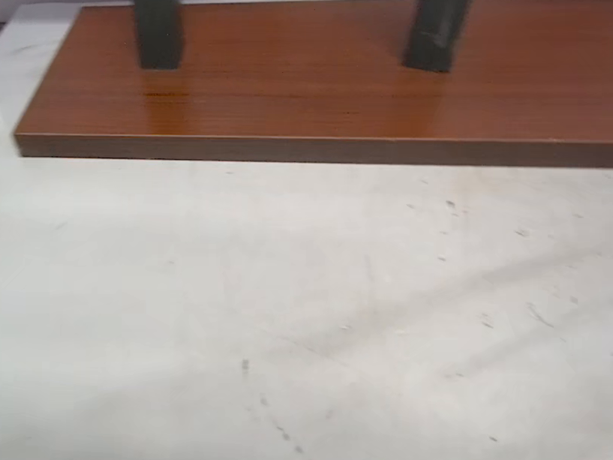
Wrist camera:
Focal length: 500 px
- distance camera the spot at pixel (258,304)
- 21.4 centimetres
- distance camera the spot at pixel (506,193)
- 27.2 centimetres
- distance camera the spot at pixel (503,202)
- 26.8 centimetres
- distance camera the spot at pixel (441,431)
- 18.8 centimetres
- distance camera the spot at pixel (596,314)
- 22.9 centimetres
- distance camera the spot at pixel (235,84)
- 29.5 centimetres
